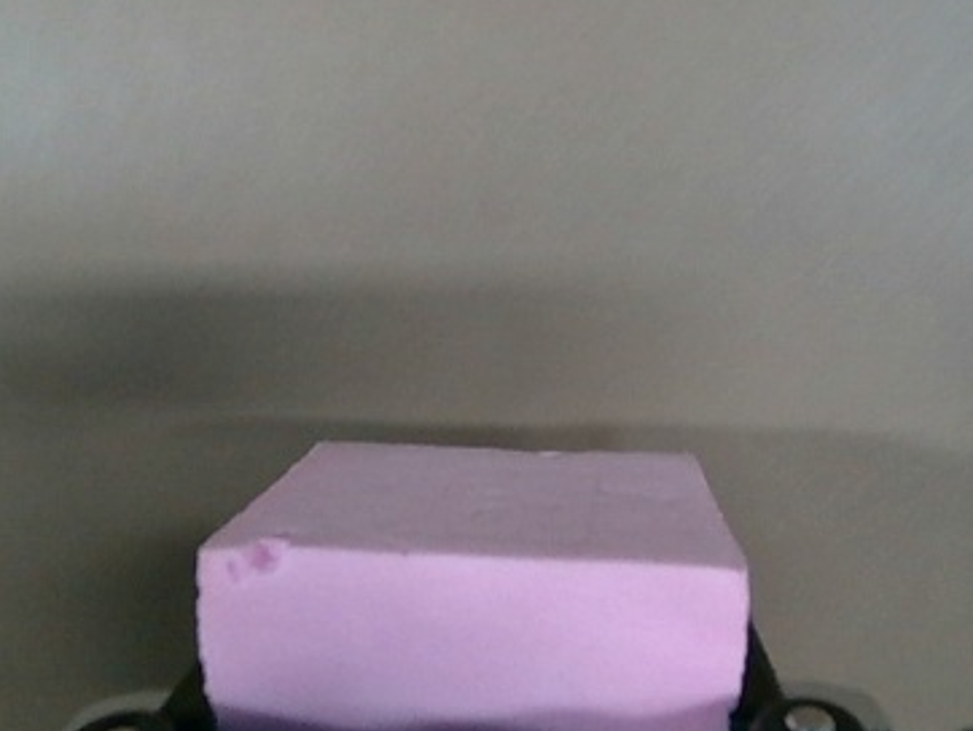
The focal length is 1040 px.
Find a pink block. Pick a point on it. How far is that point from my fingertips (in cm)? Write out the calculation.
Where the fingertips would meet: at (494, 616), depth ≈ 16.4 cm
Pink block: at (477, 651), depth ≈ 11.9 cm
Ahead = object depth − fingertip depth = 11.9 − 16.4 = -4.5 cm
Right of the fingertips ≈ 0.1 cm
Down from the fingertips ≈ -1.2 cm
Total distance = √(ahead² + right² + down²) = √((-4.5)² + 0.1² + (-1.2)²) = 4.7 cm
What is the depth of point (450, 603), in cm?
11.8
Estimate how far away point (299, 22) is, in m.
0.24
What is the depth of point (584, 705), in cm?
12.0
